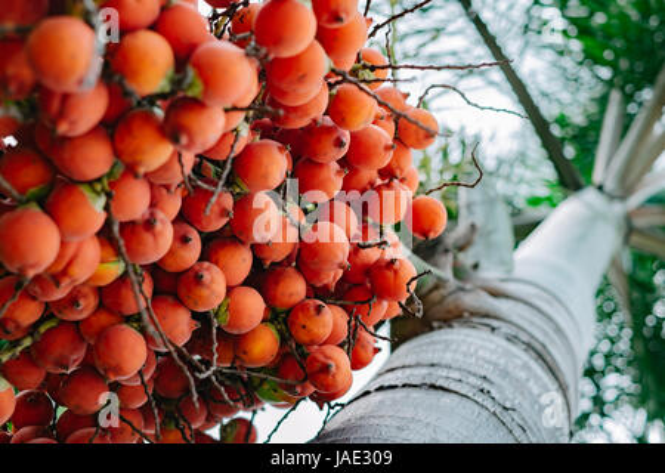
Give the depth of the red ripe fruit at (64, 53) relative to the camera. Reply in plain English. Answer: Somewhere near 43cm.
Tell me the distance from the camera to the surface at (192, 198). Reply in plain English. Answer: Estimated at 52cm.
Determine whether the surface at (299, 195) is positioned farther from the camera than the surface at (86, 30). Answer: Yes.
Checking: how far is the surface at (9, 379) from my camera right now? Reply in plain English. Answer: Roughly 53cm from the viewpoint.
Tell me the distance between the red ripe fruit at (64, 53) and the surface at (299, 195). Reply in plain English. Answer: I get 18cm.
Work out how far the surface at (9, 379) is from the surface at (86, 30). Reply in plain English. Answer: My estimate is 20cm.
